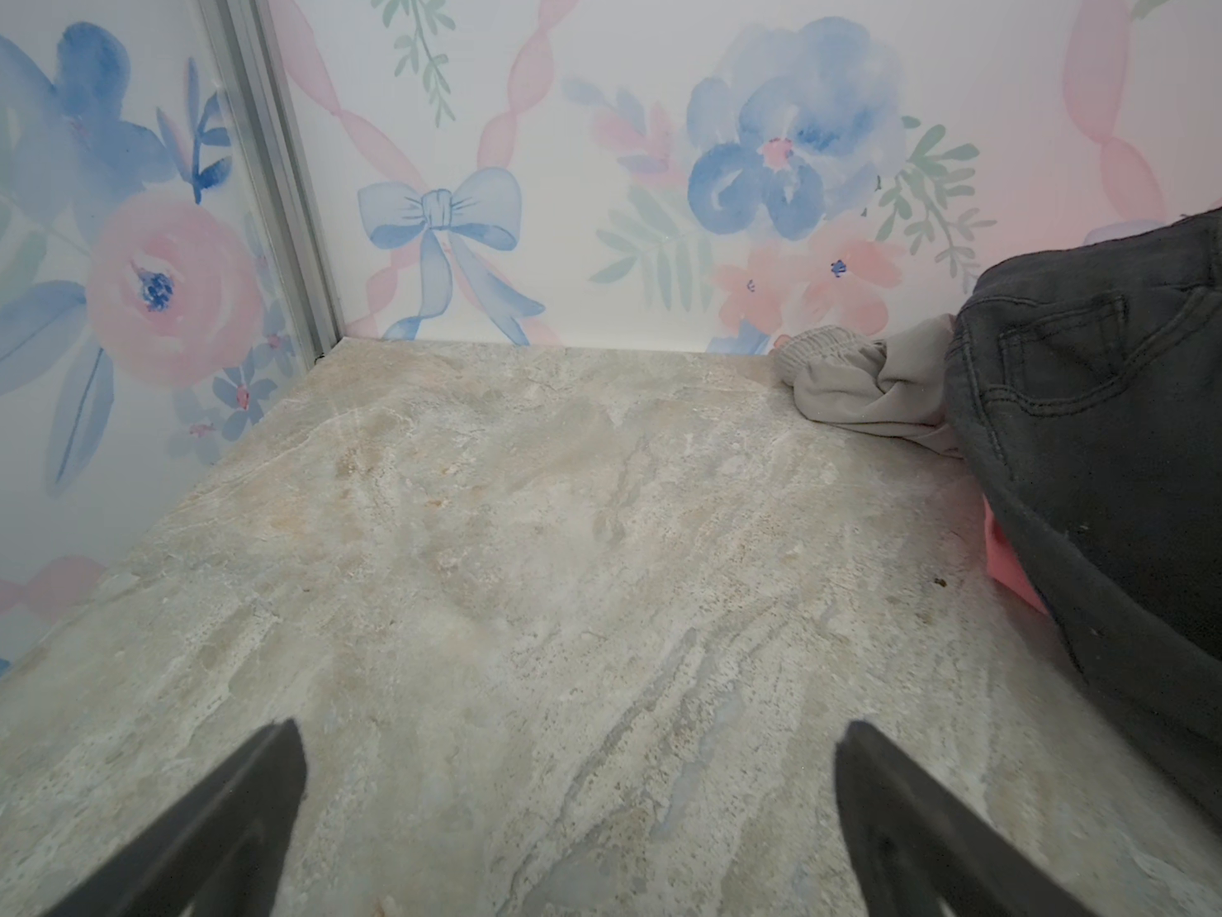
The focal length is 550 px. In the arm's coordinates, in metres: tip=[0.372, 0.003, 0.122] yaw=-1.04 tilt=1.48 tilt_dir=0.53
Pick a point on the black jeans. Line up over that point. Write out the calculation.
Black jeans: at (1160, 364)
Going straight down, the gripper lands: below the image
Error right in the image ≈ 0.243 m
Error up in the image ≈ 0.147 m
Image right, in the arm's axes = (cos(yaw), sin(yaw)) = (cos(-1.04), sin(-1.04)) = (0.506, -0.862)
Image up, in the arm's axes = (-sin(yaw), cos(yaw)) = (0.862, 0.506)
Move = error right · image right + error up · image up = 0.243 · (0.506, -0.862) + 0.147 · (0.862, 0.506) = (0.250, -0.135) m
Target = tip + move = (0.372, 0.003) + (0.250, -0.135) = (0.622, -0.132) m
Length of the move = √(0.250² + (-0.135)²) = 0.284 m
Already lined up (within 0.02 m)? 0.284 ≥ 0.02, so no
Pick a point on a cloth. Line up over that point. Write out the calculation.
Cloth: at (869, 385)
Going straight down, the gripper lands: below the image
Error right in the image ≈ 0.200 m
Error up in the image ≈ 0.268 m
Image right, in the arm's axes = (cos(yaw), sin(yaw)) = (cos(-1.04), sin(-1.04)) = (0.506, -0.862)
Image up, in the arm's axes = (-sin(yaw), cos(yaw)) = (0.862, 0.506)
Move = error right · image right + error up · image up = 0.200 · (0.506, -0.862) + 0.268 · (0.862, 0.506) = (0.332, -0.037) m
Target = tip + move = (0.372, 0.003) + (0.332, -0.037) = (0.704, -0.034) m
Length of the move = √(0.332² + (-0.037)²) = 0.334 m
Already lined up (within 0.02 m)? 0.334 ≥ 0.02, so no
